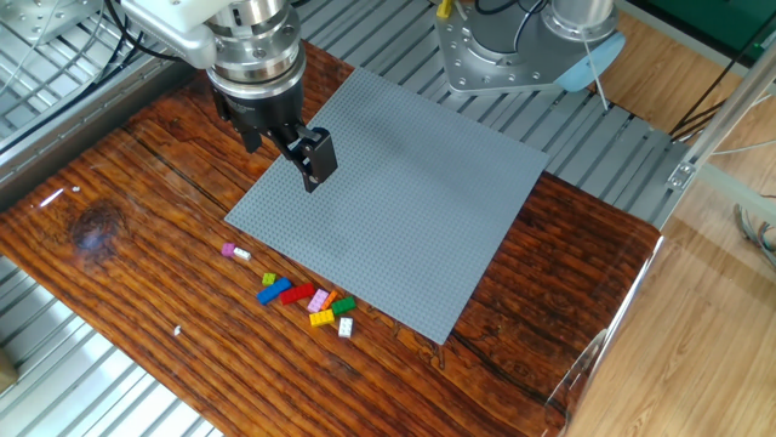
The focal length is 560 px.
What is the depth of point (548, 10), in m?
0.846
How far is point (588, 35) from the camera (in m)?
0.823
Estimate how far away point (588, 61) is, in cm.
84.7
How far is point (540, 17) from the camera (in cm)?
88.1
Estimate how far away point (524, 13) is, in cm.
89.7
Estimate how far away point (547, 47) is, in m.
0.874
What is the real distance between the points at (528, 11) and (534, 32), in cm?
3.5
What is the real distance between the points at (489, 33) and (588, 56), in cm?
19.2
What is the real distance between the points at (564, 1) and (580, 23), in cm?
4.0
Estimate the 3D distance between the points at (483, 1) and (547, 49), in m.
0.145
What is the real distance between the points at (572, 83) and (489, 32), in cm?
18.1
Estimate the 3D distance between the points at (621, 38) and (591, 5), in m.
0.106
